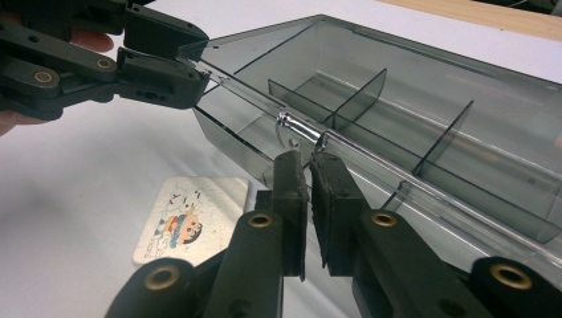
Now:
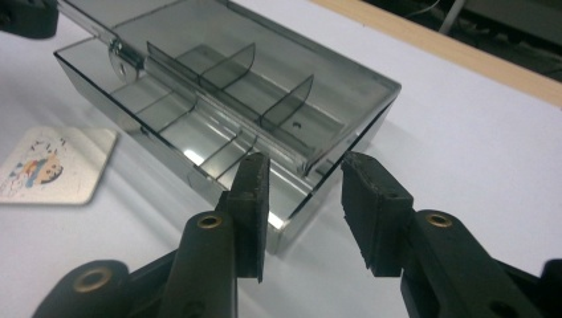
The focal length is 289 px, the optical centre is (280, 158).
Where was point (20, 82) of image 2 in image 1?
[152, 131]
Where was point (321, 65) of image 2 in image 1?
[490, 88]
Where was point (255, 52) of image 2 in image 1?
[385, 78]
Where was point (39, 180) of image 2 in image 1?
[181, 240]
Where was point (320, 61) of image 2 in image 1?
[489, 84]
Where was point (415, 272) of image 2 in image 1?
on the gripper
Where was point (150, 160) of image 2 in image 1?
hidden
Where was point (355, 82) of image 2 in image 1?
[551, 107]
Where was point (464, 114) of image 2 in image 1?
out of view
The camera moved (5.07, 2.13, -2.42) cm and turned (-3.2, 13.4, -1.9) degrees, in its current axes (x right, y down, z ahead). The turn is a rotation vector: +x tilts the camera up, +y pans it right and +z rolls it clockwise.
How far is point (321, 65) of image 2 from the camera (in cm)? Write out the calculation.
Same point in image 1: (490, 88)
Lens distortion: small
With the camera's turn undone = (490, 88) rotated by (3.2, -13.4, 1.9) degrees = (404, 86)
Disparity in x = 404 - 321 = 83 px
Pixels from centre = 404 - 280 = 124 px
Depth = (focal length × move right - pixels from centre × move ahead) / disparity = (289 × 5.07 - 124 × (-2.42)) / 83 = (1465.23 - (-300.08)) / 83 = 1765.31 / 83 = 21.3 cm
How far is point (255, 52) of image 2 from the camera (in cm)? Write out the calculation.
Same point in image 1: (385, 78)
Lens distortion: small
With the camera's turn undone = (385, 78) rotated by (3.2, -13.4, 1.9) degrees = (317, 68)
Disparity in x = 317 - 255 = 62 px
Pixels from centre = 317 - 280 = 37 px
Depth = (focal length × move right - pixels from centre × move ahead) / disparity = (289 × 5.07 - 37 × (-2.42)) / 62 = (1465.23 - (-89.54)) / 62 = 1554.77 / 62 = 25.1 cm
